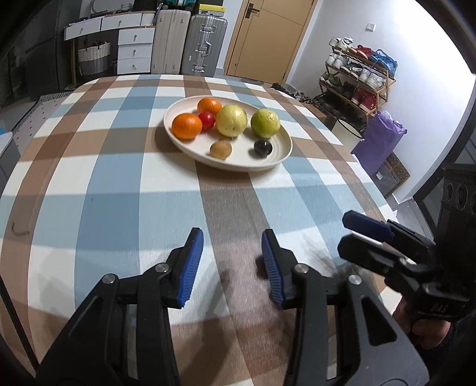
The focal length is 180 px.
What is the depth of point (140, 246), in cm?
13.9
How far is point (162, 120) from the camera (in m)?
0.272
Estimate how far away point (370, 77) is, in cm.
94.0
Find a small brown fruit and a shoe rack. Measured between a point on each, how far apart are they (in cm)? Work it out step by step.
Small brown fruit: at (220, 149), depth ≈ 21.6 cm
Shoe rack: at (357, 77), depth ≈ 104.1 cm
Offset across the image ≈ 132.9 cm
Depth offset = 104.1 - 21.6 = 82.5 cm
Total distance = sqrt(offset across the image^2 + depth offset^2) = sqrt(132.9^2 + 82.5^2) = 156.4 cm
